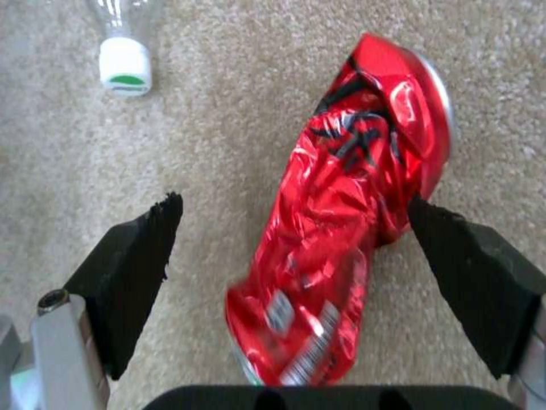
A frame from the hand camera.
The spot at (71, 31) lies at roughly 0.246 m from the camera.
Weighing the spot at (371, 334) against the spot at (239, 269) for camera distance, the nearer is the spot at (371, 334).
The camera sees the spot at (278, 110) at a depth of 0.166 m.
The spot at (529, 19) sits 0.125 m from the camera.
